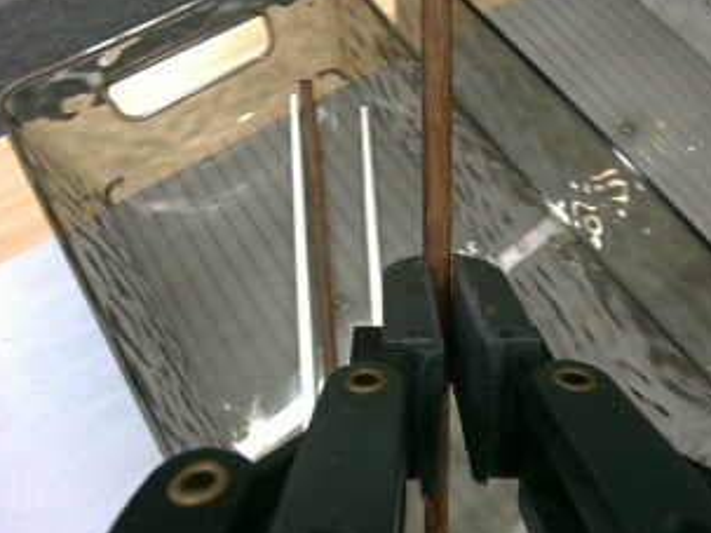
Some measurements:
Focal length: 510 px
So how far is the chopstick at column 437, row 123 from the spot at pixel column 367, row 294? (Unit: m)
Approx. 0.16m.
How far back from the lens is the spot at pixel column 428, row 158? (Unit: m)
Approx. 0.09m.
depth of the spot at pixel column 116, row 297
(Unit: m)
Approx. 0.20m.
